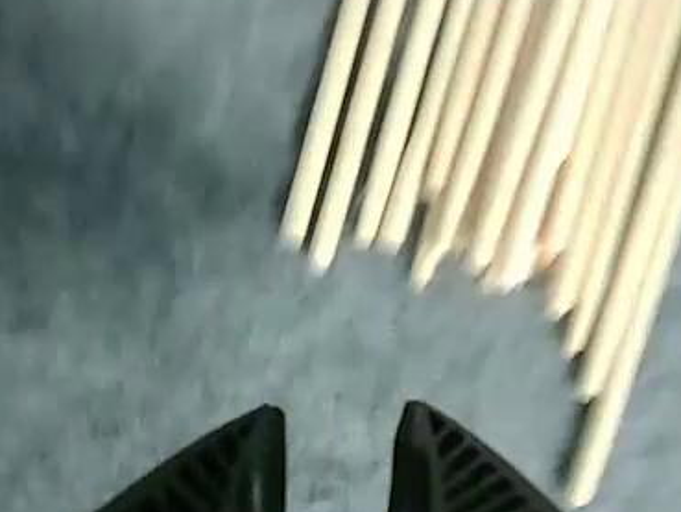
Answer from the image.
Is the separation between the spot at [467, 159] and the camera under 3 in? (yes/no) no
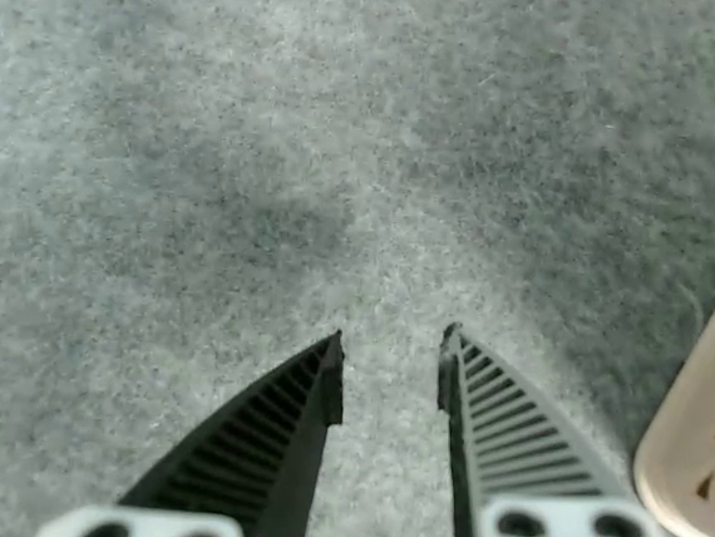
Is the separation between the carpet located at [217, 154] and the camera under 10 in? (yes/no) yes
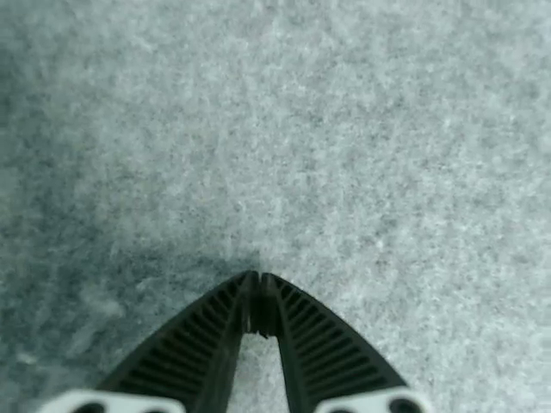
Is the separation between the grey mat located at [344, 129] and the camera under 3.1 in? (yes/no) no
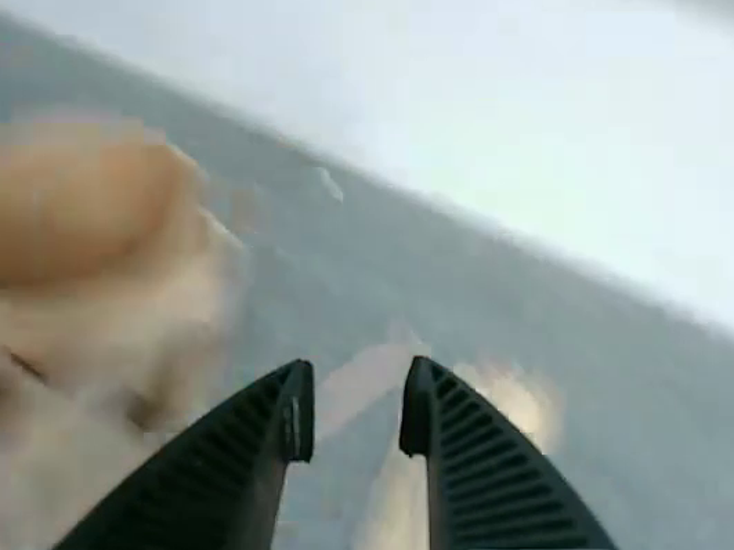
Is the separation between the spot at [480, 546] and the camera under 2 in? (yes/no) no
